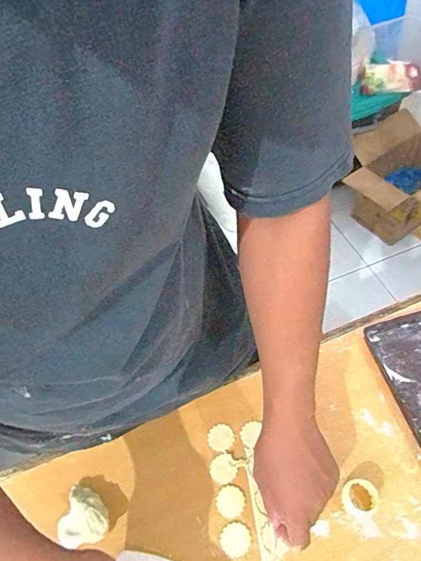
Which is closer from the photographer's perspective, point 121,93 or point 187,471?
point 121,93

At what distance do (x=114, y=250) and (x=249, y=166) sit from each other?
0.122 metres

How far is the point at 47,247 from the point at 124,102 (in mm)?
82

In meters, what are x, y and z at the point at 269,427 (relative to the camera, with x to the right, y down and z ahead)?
(0.062, 0.155, 0.436)

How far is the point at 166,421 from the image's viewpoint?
0.565 m

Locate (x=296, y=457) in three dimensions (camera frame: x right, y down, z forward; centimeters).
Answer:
(8.8, 18.2, 42.4)

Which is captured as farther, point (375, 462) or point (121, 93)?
point (375, 462)

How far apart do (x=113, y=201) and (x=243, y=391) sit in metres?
0.431

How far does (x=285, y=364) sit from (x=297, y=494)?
0.467ft

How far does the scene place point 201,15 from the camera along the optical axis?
6.78 inches

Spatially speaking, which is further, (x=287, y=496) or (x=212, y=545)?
(x=212, y=545)

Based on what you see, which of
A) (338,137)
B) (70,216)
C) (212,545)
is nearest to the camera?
(70,216)

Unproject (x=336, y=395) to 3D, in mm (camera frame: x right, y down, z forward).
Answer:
(176, 161, 576)

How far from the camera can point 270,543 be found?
1.559 ft

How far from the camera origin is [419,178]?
5.463 feet

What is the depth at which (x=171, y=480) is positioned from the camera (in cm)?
52.4

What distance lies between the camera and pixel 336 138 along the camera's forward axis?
30.7cm

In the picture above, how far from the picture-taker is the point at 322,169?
31.5cm

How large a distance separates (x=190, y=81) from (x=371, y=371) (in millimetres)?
512

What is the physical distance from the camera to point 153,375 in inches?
14.11

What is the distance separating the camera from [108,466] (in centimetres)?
53.8

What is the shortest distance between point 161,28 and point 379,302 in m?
1.555

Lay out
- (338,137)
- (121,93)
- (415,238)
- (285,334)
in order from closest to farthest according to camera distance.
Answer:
(121,93)
(338,137)
(285,334)
(415,238)
